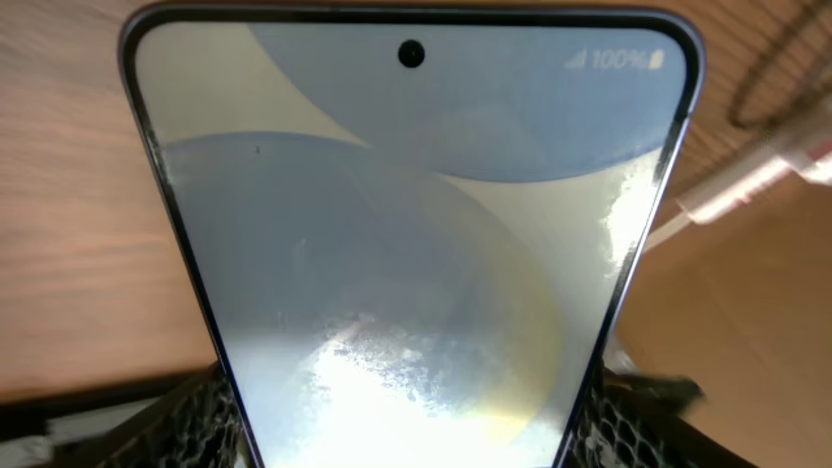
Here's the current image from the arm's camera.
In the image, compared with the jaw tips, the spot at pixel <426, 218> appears higher.
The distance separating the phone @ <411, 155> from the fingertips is 5.7 cm.
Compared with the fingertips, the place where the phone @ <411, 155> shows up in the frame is higher.
